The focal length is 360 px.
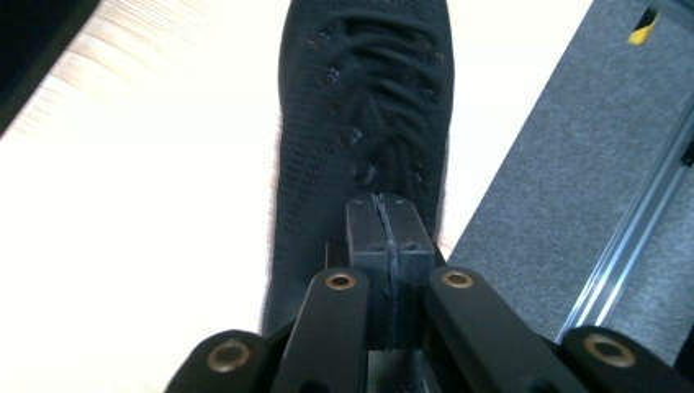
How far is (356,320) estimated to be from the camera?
6.1cm

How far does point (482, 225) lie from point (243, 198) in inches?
30.45

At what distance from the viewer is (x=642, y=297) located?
88.6 cm

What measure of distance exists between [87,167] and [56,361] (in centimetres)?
11.1

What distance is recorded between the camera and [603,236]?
88.9cm

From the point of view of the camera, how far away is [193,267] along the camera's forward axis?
20.9 centimetres

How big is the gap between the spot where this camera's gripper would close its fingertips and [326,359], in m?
0.064

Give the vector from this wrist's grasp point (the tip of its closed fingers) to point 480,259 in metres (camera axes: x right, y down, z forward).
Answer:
(0.320, 0.148, 0.758)

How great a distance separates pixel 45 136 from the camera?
0.683 feet

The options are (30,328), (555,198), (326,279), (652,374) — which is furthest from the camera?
(555,198)

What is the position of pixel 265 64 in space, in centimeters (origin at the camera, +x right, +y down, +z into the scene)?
(-5.0, -8.2, 22.1)

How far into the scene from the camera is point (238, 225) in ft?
0.698

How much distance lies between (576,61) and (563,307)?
63.0cm

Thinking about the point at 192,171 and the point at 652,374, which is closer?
the point at 652,374

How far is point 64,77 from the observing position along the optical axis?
212 millimetres

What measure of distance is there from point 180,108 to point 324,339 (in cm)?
20.1

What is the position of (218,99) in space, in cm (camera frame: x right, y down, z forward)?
(-7.8, -5.9, 21.7)

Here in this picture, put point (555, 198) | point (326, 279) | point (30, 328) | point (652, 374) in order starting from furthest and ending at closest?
point (555, 198)
point (30, 328)
point (326, 279)
point (652, 374)

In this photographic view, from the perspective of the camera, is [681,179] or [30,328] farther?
[681,179]

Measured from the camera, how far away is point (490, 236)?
875mm

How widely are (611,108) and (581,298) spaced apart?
495 mm

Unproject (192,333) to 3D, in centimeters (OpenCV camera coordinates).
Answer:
(-9.0, 8.0, 20.7)

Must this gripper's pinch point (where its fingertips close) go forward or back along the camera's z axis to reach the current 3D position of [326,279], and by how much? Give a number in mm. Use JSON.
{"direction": "back", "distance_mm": 39}

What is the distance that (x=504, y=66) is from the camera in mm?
233

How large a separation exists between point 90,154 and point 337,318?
215 millimetres

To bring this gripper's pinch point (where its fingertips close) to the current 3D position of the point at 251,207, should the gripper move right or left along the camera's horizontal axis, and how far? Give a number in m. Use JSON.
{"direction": "left", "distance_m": 0.066}

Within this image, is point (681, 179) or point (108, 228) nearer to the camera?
point (108, 228)
